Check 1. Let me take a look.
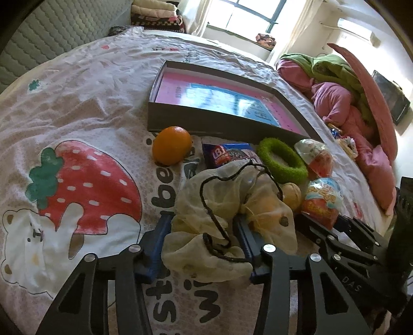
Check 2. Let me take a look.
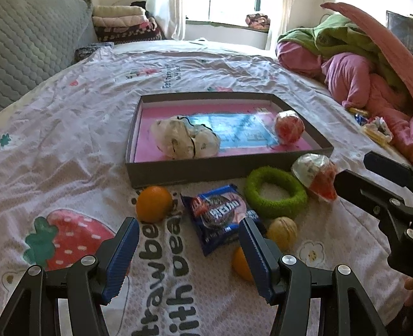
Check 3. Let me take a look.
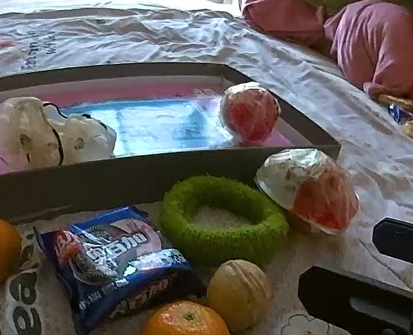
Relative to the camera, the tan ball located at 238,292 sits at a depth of 16 cm.
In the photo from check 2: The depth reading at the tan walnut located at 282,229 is 17 cm.
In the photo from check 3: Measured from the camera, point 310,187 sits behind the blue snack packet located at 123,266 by 5 cm.
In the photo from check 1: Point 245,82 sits 35 cm from the camera.
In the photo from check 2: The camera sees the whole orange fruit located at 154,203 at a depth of 18 cm.
